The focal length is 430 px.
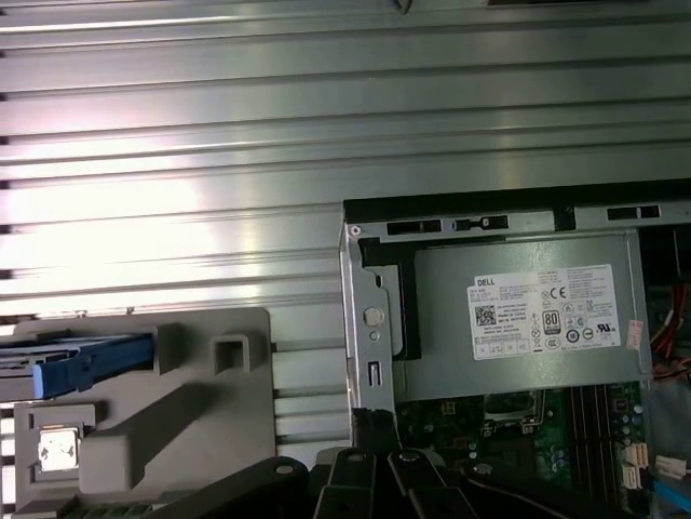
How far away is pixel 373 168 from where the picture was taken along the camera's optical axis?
0.382 m

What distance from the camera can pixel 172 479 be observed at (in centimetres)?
35.6

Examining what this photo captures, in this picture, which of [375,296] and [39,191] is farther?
[39,191]

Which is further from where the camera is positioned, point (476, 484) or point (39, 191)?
point (39, 191)

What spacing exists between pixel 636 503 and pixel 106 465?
397 millimetres

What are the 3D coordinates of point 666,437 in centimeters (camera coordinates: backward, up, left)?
(-36.9, -15.0, -28.1)

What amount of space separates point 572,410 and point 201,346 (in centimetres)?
31.7

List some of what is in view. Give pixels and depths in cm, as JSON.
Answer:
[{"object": "grey fixture", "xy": [217, 401], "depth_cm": 36.1}, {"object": "ribbed tabletop", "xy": [325, 130], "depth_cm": 38.3}, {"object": "power supply", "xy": [518, 314], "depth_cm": 21.8}]

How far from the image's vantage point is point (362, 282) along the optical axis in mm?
203

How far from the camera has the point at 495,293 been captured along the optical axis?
21.8 centimetres

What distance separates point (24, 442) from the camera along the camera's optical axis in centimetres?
35.1

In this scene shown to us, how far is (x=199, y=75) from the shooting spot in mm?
383

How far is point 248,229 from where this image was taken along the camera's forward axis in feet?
1.234

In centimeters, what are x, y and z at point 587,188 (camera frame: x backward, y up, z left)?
(-21.1, 3.8, -12.1)

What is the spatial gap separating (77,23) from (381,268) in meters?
0.385

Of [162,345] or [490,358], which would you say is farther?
[162,345]

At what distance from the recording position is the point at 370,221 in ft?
0.684

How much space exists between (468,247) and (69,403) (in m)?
0.346
